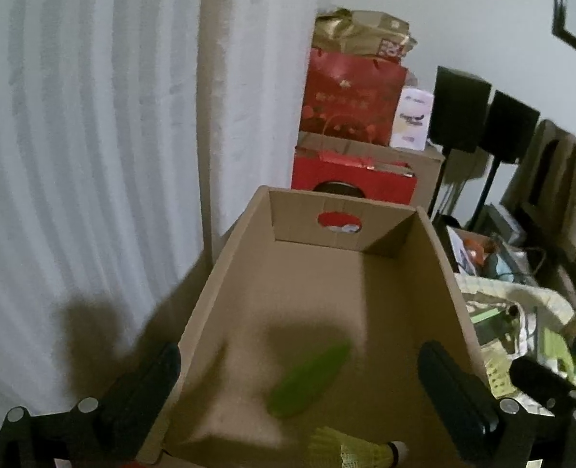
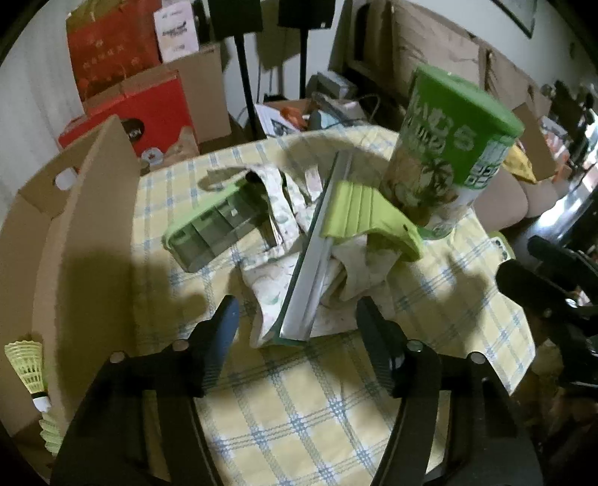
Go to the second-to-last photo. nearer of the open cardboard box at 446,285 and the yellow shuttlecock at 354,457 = The yellow shuttlecock.
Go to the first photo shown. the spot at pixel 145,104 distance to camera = 0.232 m.
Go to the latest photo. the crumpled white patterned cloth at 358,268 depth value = 0.153 m.
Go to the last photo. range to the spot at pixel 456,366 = 0.060 m.
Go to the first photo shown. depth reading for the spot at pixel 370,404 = 0.241 m.
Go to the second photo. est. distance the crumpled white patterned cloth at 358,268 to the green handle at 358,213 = 0.047 m.
